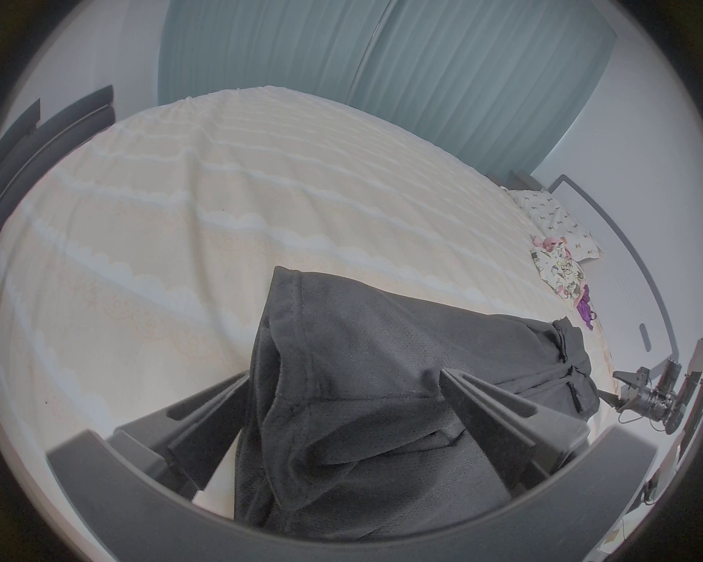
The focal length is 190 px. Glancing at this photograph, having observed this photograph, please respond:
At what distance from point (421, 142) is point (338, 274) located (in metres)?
0.96

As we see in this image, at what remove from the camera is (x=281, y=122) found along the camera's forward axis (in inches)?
11.93

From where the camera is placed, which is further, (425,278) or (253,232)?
(425,278)

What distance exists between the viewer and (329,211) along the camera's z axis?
17.4 centimetres

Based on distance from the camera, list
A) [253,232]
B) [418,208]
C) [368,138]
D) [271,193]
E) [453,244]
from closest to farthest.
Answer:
[253,232] → [271,193] → [453,244] → [418,208] → [368,138]

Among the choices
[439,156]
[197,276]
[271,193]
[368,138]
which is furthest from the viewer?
[439,156]

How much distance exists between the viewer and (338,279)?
12.0 cm

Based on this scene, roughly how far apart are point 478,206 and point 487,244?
0.686 ft

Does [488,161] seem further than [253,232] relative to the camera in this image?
Yes

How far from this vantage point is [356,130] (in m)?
0.43

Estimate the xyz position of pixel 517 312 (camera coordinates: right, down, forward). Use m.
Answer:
(0.228, 0.043, 0.207)

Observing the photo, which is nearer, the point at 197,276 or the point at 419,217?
the point at 197,276

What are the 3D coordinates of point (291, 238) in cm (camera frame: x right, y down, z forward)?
(-4.5, -3.2, 13.8)

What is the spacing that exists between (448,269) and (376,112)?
1434mm

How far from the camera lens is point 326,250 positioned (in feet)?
0.47

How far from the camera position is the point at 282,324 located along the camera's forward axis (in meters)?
0.09

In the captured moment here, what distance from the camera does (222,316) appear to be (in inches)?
3.57

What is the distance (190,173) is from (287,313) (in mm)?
177

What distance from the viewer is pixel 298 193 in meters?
0.17

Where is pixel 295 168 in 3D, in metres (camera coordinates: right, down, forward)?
(-0.065, -0.133, 0.200)

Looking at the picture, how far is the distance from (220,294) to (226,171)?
144 mm

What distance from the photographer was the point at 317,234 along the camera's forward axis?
15.1cm

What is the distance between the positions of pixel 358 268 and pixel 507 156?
1981 mm
